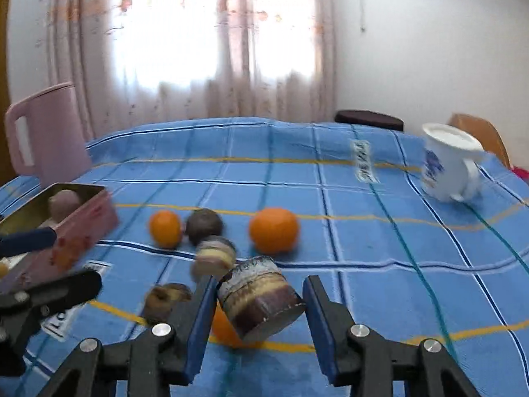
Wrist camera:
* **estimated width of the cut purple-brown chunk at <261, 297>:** 31 millimeters
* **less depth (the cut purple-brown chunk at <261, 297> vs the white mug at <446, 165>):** The cut purple-brown chunk
